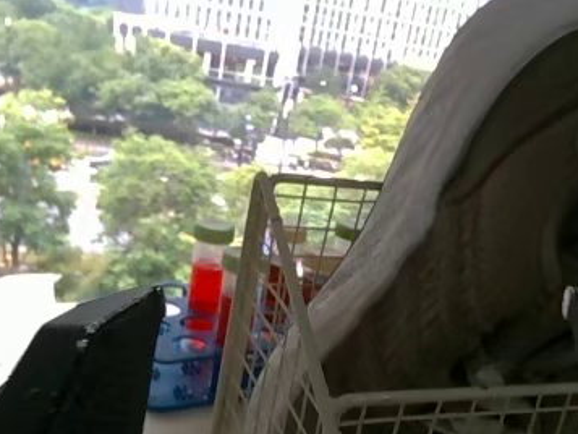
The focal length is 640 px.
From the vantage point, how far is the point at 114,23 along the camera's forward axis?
2.571ft

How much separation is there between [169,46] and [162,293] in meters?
0.760

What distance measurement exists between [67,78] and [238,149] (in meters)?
0.230

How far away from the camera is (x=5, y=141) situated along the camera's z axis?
769mm

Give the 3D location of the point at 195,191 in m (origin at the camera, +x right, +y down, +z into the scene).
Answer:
(-0.124, -0.033, 0.861)

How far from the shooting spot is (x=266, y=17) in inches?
33.05

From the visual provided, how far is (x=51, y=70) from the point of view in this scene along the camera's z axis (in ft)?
2.528

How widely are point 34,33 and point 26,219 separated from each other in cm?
22.1

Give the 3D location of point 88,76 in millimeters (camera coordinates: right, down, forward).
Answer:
(-241, -168, 786)

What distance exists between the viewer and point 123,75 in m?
0.800

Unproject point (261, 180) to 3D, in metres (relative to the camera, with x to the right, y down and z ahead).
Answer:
(-0.009, -0.012, 0.209)

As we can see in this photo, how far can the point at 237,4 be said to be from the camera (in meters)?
0.825

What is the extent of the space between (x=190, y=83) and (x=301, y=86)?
151 millimetres

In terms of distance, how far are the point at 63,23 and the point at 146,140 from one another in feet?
0.536

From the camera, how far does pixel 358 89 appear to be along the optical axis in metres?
0.903

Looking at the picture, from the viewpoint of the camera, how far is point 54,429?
64mm

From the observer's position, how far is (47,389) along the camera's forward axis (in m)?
0.067
